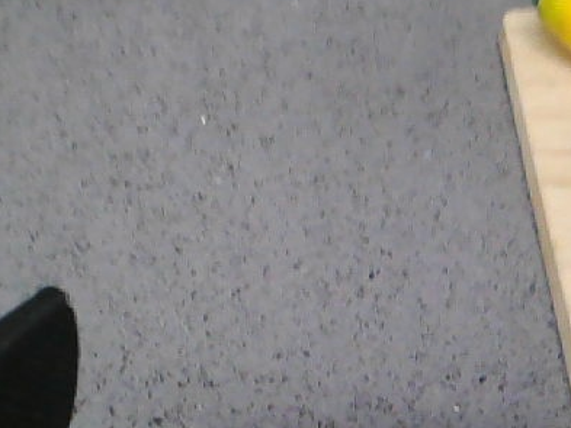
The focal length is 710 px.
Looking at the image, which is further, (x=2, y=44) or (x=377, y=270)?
(x=2, y=44)

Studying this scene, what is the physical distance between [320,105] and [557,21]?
0.409 feet

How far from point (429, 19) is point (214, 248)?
0.185 m

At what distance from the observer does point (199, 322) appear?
1.017ft

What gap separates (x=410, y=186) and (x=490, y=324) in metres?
0.075

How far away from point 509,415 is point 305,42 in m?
0.221

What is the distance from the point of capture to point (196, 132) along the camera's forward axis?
1.198ft

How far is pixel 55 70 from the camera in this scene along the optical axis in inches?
15.51

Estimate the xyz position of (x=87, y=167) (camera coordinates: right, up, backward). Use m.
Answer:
(-0.095, 0.023, -0.358)

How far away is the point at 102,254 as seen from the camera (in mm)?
332

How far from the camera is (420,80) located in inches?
14.74

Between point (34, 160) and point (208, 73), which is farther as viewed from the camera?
point (208, 73)

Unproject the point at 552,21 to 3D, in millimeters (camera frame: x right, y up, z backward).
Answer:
(129, 93, -331)

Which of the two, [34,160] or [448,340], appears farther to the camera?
[34,160]

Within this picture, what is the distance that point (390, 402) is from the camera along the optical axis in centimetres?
28.5

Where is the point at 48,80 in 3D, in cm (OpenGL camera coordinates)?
(-12.5, 7.2, -39.0)

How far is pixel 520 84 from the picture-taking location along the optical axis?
1.130 feet

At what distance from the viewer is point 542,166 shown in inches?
12.53

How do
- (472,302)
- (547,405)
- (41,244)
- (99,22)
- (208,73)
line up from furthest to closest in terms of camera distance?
1. (99,22)
2. (208,73)
3. (41,244)
4. (472,302)
5. (547,405)

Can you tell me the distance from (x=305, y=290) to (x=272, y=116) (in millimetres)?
100

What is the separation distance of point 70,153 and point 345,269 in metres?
0.150

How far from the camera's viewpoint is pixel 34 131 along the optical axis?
1.222ft

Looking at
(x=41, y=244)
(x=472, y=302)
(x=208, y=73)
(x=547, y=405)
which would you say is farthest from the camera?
(x=208, y=73)
